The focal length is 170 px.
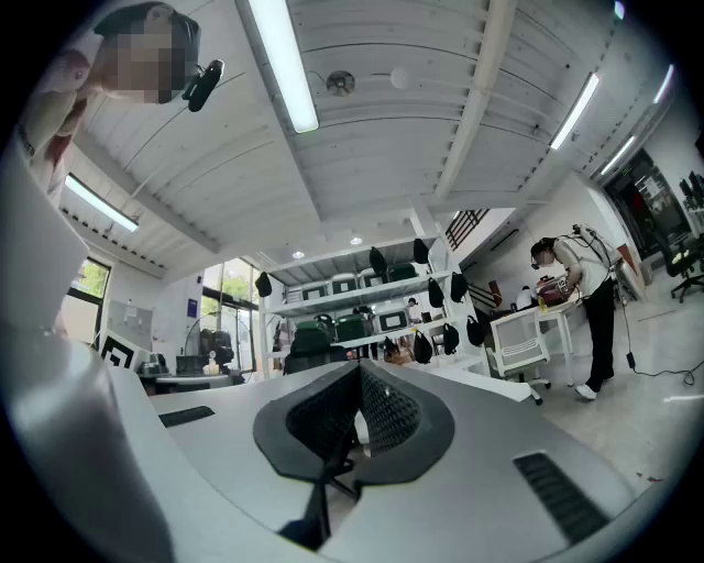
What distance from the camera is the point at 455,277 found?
4.593 feet

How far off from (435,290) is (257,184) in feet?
7.597

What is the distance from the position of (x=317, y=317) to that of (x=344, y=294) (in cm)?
74.6

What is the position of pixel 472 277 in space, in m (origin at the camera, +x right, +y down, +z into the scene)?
(4.170, -0.094, 5.370)

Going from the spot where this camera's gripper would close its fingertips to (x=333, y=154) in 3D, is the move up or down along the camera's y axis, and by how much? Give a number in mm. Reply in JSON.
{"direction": "up", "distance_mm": 1470}

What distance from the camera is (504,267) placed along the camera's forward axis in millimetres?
3856

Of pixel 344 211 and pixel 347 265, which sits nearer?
pixel 347 265

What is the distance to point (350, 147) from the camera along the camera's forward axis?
156.7cm

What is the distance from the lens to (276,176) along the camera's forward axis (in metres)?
1.699

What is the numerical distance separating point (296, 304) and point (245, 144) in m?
1.726

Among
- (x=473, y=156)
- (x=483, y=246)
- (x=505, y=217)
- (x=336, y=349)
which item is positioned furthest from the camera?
(x=483, y=246)

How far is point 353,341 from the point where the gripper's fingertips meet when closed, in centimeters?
133.3

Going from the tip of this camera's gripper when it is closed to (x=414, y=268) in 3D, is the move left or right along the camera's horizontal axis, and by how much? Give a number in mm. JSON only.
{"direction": "right", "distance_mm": 610}

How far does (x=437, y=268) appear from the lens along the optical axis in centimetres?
198.6

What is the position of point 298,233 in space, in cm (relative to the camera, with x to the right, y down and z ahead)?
(-89.9, -71.3, 242.5)

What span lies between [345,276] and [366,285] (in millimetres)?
233

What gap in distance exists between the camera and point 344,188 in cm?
211.8

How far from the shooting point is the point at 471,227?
4.298m

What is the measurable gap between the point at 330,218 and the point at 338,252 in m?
1.025

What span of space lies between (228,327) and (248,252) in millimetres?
3579

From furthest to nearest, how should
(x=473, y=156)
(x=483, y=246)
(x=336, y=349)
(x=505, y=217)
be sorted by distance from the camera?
(x=483, y=246) → (x=505, y=217) → (x=473, y=156) → (x=336, y=349)

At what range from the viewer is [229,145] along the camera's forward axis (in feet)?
3.818

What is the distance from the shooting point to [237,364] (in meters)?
4.379

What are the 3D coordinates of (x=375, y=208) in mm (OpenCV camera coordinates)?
(275, -1091, 2408)

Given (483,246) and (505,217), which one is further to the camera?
(483,246)

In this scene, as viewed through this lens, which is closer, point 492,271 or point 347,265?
point 347,265

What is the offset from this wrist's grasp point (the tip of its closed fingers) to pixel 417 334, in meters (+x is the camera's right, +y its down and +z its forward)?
(0.503, 0.400, 1.197)
